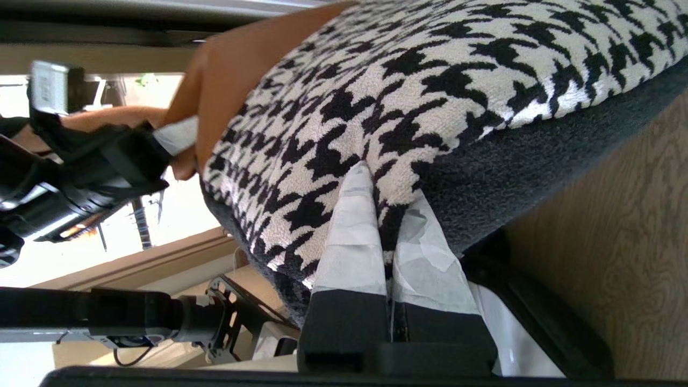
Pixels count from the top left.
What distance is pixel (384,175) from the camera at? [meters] 0.133 meters
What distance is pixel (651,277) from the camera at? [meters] 0.549 meters
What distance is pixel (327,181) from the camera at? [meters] 0.160 meters
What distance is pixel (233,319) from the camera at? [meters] 0.667 meters
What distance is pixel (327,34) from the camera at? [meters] 0.254 meters
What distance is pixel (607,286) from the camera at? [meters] 0.598 meters
